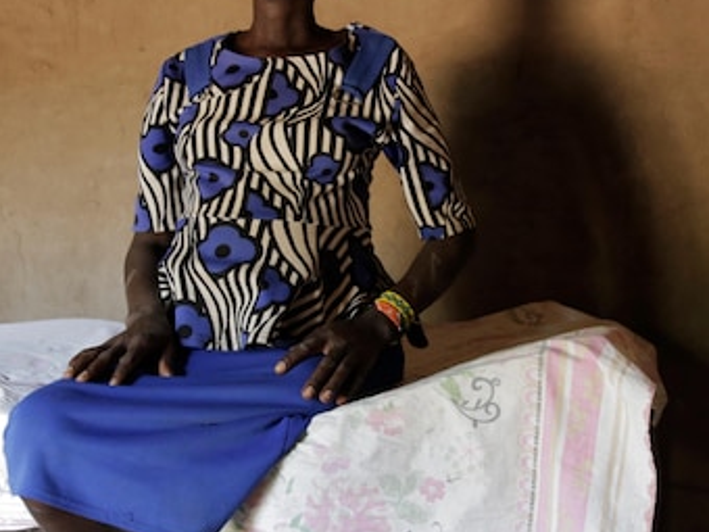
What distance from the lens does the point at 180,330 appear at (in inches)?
74.9

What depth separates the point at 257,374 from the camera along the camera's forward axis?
68.5 inches

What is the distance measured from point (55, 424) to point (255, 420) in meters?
0.30

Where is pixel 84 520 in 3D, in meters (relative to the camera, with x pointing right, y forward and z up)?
(-0.42, 1.72, -0.39)

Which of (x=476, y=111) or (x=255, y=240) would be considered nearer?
(x=255, y=240)

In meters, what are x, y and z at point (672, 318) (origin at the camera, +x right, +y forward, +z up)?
(0.72, 2.45, -0.12)

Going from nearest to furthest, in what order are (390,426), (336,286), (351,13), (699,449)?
(390,426) < (336,286) < (699,449) < (351,13)

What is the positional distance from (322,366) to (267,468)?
0.56ft

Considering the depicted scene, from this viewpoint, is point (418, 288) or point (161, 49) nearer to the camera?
point (418, 288)

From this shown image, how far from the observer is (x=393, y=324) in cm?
176

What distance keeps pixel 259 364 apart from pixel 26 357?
0.66 m

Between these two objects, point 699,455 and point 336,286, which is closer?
point 336,286

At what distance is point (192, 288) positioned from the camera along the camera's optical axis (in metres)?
1.91

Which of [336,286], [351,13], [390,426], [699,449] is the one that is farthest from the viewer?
[351,13]

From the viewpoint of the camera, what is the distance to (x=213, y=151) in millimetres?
1929

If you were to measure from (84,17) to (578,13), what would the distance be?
1393 millimetres

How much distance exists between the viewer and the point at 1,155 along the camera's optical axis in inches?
123

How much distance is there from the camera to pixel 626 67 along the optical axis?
248cm

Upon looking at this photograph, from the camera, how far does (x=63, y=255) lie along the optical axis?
123 inches

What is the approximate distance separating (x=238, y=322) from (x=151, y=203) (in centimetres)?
34

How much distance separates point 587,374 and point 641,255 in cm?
101

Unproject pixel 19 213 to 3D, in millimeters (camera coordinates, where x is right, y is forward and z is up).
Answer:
(-928, 3131, 143)

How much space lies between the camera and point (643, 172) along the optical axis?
2.47 m
